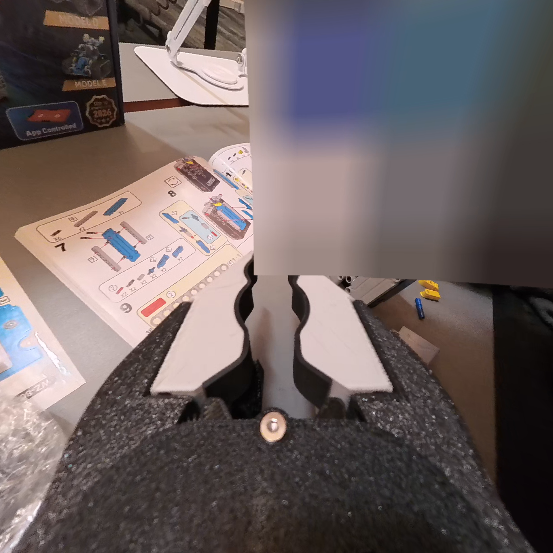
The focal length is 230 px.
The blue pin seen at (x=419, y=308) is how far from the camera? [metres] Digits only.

0.25

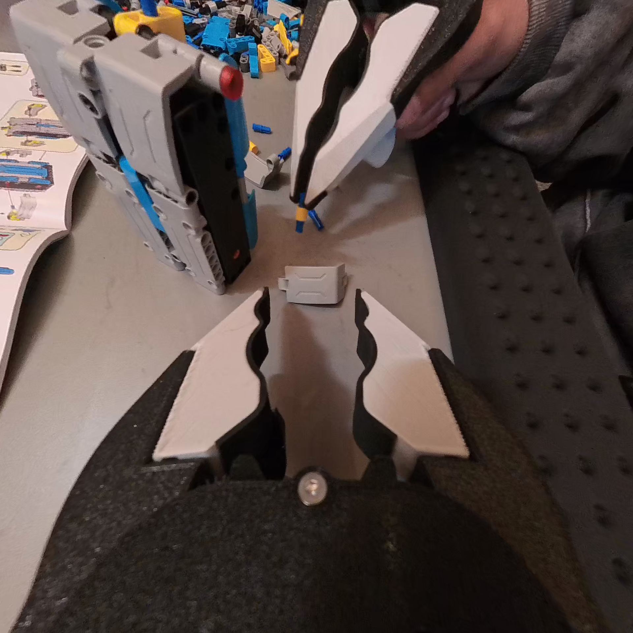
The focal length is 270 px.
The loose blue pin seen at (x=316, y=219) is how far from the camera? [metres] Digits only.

0.20

